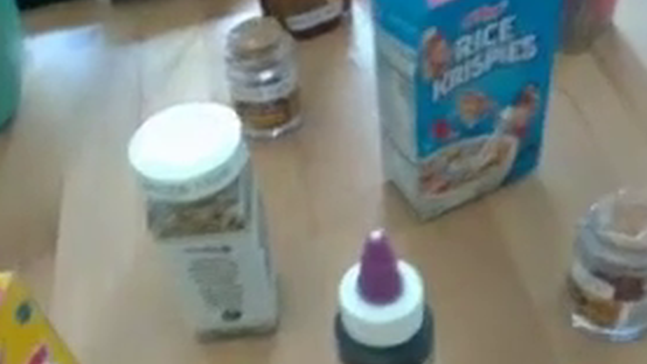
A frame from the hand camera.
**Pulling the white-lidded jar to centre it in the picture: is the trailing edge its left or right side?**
Left.

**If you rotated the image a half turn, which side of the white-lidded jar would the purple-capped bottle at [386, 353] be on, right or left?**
Left.

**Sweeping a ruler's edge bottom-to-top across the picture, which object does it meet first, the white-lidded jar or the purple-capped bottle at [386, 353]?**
The purple-capped bottle.

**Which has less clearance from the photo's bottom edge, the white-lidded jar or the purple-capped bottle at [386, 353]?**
The purple-capped bottle.

